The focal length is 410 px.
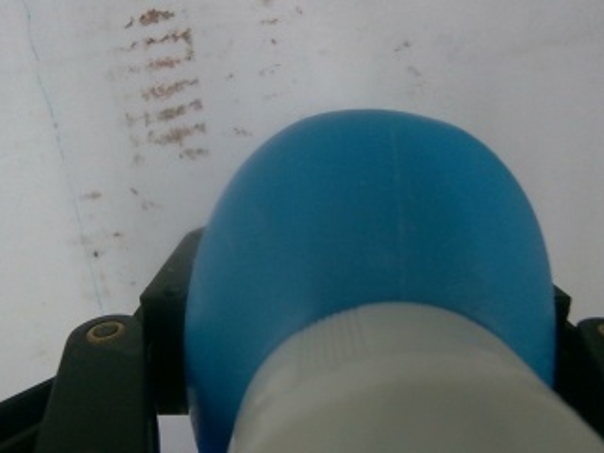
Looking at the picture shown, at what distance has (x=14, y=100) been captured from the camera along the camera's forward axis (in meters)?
0.203

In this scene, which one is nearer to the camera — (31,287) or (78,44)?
(78,44)

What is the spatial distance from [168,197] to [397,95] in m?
0.127

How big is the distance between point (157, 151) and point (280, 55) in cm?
7.8

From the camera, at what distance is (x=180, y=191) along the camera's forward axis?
0.697 ft

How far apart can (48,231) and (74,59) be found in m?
0.090

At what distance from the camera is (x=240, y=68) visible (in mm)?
201

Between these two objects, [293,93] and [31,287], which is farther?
[31,287]

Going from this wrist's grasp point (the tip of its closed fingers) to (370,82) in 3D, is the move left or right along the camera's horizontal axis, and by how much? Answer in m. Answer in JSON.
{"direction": "right", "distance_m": 0.026}

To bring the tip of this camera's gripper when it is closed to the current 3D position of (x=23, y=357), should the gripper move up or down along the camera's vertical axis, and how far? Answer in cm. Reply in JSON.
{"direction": "down", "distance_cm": 6.8}

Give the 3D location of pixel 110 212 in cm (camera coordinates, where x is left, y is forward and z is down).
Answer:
(10.2, 21.5, -0.8)

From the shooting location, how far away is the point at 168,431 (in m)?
0.241

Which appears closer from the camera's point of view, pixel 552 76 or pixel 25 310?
pixel 552 76

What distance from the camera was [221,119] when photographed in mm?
205

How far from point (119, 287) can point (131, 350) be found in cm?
16.3

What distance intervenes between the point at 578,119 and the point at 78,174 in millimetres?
257

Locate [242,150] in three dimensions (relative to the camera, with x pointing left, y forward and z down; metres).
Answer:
(0.030, 0.209, -0.039)

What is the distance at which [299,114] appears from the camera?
206mm

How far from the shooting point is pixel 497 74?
0.666ft

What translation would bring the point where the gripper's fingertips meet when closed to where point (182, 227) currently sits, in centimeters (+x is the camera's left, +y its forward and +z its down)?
(7.1, 10.3, -0.7)

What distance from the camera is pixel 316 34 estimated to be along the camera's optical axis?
0.650ft

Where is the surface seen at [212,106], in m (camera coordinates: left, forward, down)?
(0.045, 0.204, -0.060)

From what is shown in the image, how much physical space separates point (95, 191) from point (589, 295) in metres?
0.274

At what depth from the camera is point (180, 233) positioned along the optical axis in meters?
0.217

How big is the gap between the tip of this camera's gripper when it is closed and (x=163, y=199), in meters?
0.130
